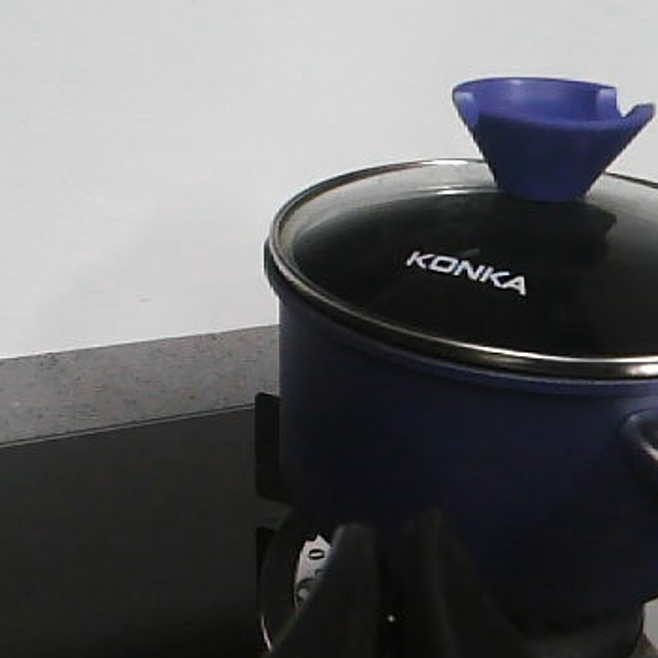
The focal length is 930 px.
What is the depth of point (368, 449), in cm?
25.2
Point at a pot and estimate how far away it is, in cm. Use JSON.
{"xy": [532, 355], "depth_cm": 21.9}
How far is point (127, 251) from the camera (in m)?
0.513
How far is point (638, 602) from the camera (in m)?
0.262
